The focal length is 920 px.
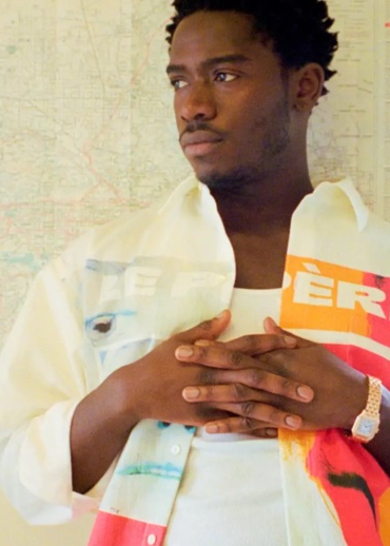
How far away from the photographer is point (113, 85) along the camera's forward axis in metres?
1.93

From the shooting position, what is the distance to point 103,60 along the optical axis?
1937mm

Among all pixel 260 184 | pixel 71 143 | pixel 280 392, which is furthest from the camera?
pixel 71 143

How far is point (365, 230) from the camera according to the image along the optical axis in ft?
5.25

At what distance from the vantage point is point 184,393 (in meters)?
1.36

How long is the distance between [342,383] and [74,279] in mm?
508

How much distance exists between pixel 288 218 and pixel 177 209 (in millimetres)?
199

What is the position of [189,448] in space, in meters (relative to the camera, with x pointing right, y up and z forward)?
(-0.01, -0.28, 1.44)

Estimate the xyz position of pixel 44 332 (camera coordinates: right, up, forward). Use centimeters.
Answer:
(-26, -10, 159)

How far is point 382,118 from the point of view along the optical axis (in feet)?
6.39

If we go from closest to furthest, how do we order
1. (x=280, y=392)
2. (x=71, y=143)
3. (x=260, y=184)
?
(x=280, y=392), (x=260, y=184), (x=71, y=143)

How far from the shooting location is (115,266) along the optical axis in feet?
5.20

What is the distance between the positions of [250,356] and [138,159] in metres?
0.69

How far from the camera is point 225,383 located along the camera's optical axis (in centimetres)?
138

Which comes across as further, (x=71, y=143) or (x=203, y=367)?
(x=71, y=143)

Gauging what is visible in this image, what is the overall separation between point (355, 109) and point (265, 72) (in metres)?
0.42

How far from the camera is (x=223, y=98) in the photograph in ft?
5.14

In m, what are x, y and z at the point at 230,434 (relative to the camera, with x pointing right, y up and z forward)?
(0.06, -0.26, 1.44)

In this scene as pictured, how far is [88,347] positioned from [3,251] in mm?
459

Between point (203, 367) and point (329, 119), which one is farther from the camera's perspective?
point (329, 119)

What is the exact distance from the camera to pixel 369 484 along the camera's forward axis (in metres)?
1.42

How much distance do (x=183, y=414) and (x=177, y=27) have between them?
28.3 inches

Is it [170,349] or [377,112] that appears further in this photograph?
[377,112]
